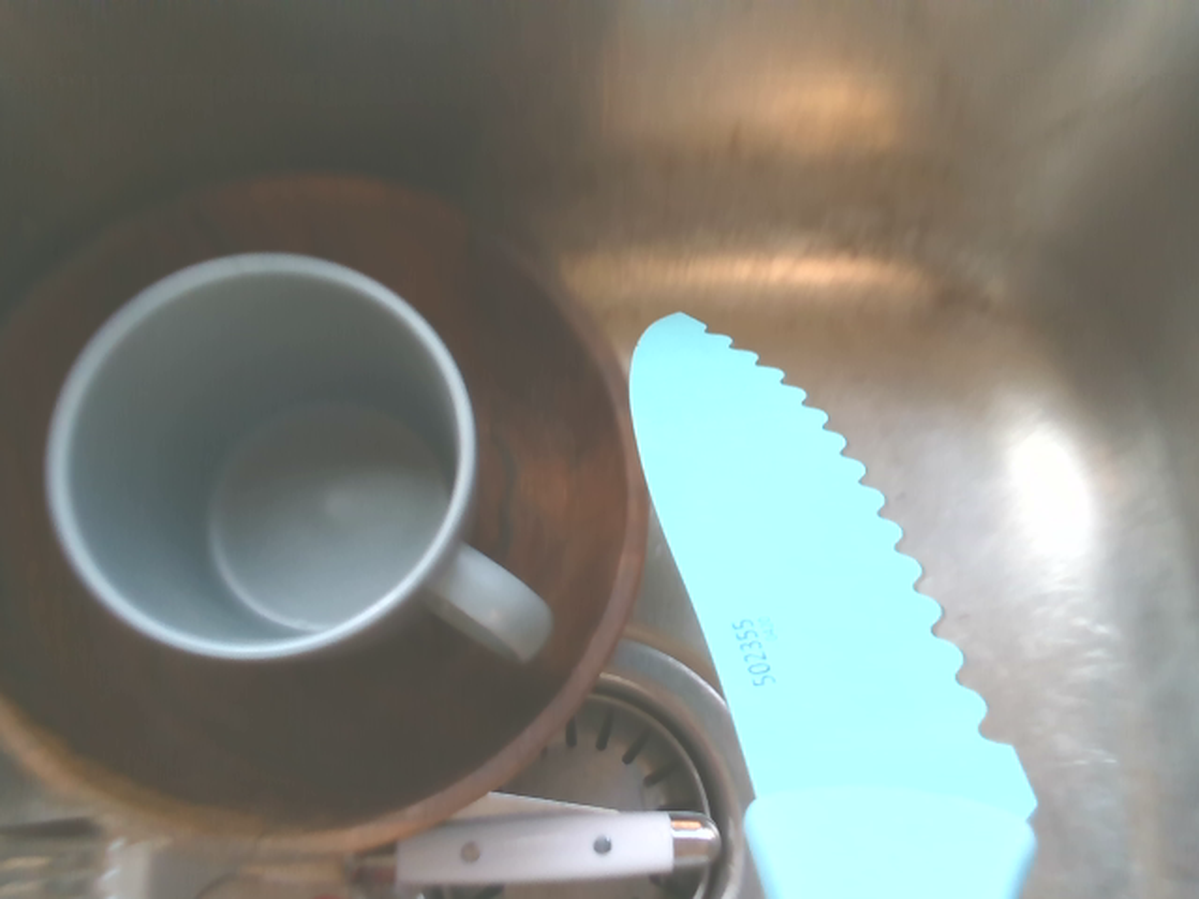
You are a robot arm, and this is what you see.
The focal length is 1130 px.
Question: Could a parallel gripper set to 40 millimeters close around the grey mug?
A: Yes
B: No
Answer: B: No

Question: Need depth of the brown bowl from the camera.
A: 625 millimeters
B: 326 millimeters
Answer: B: 326 millimeters

